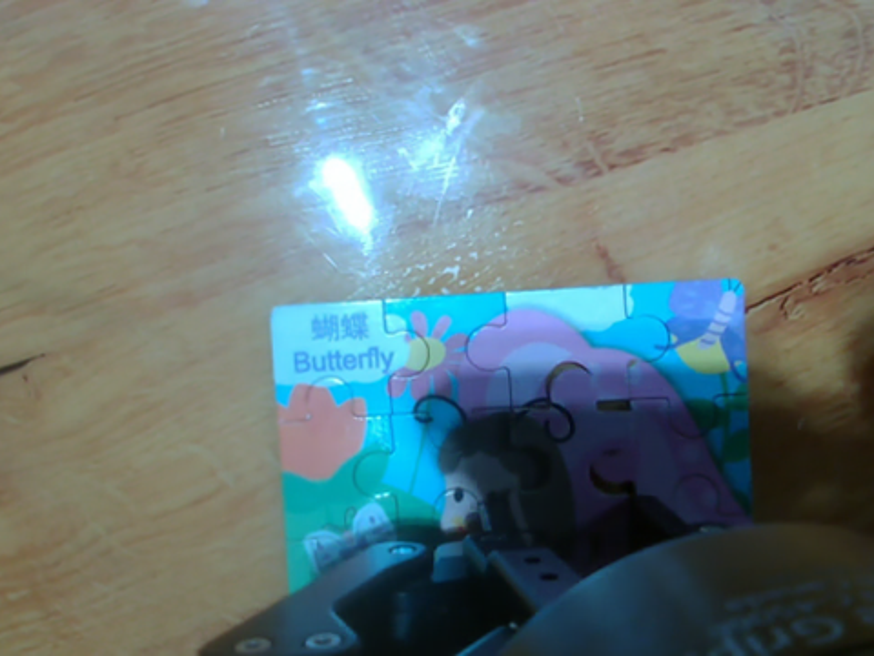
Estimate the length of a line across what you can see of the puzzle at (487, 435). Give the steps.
Real size ≈ 12.1 cm
Endpoints: (280, 448), (747, 419)
Size in pixels = sqrt((747 - 280)^2 + (448 - 419)^2) = 468 px
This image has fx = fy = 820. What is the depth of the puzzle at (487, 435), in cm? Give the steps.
Distance = focal length * real size / size in pixels = 820 * 12.1 / 468 = 21.2 cm
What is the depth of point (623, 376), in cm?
21.2
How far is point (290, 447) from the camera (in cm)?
21.3
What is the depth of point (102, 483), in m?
0.215
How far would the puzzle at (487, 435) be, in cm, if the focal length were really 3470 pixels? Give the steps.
Distance = focal length * real size / size in pixels = 3470 * 12.1 / 468 = 89.7 cm
